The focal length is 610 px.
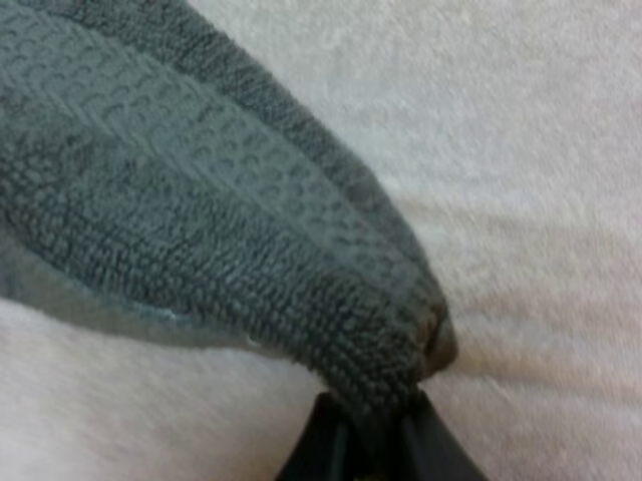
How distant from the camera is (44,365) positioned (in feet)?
1.010

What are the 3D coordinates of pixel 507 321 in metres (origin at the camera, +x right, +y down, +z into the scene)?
(0.093, 0.037, 0.319)

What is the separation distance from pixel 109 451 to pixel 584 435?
0.236 meters

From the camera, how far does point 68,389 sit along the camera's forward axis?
0.306 m

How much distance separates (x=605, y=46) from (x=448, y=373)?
20.7 cm

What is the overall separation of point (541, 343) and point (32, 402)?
0.846 ft

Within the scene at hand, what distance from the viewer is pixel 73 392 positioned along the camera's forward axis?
0.306 m

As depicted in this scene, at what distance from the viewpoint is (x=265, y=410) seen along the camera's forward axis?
30.7 centimetres

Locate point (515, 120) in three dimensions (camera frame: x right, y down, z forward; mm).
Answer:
(104, -72, 341)

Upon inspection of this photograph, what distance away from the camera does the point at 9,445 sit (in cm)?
30.0

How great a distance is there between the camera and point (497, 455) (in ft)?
1.006

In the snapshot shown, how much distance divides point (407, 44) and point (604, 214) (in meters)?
0.143

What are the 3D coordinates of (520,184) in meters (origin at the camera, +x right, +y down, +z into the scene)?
(0.104, -0.036, 0.334)

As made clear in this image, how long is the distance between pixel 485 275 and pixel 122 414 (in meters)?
0.198

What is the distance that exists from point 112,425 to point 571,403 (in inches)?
9.05

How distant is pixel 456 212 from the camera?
33.0cm

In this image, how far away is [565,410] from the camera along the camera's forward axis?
31.2 cm

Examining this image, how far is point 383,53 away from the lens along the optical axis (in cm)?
34.6
